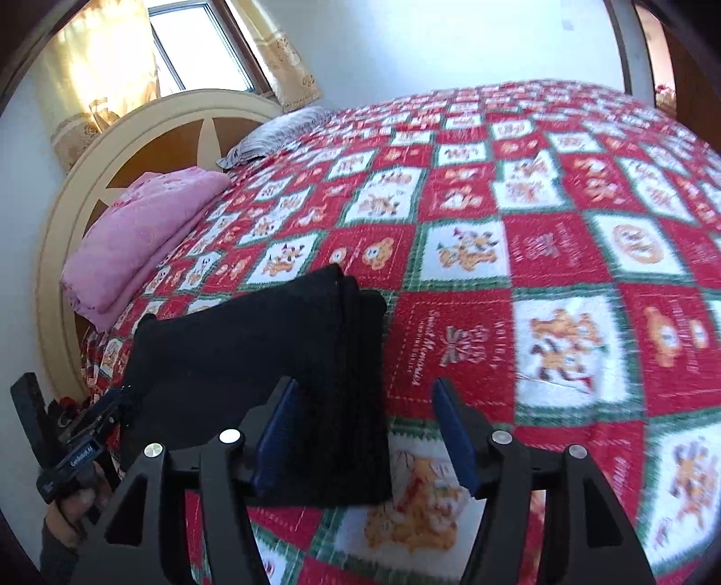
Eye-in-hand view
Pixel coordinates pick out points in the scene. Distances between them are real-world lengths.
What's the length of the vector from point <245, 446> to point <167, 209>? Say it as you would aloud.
seven hundred thirty-one millimetres
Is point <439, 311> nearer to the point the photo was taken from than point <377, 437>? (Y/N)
N
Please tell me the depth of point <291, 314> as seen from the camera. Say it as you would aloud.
one hundred sixty-one millimetres
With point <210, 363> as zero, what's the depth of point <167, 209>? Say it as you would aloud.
three hundred seventy-eight millimetres
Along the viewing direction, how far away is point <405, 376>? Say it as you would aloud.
one hundred sixty-two millimetres
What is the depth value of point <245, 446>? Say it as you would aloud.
sixty-eight millimetres
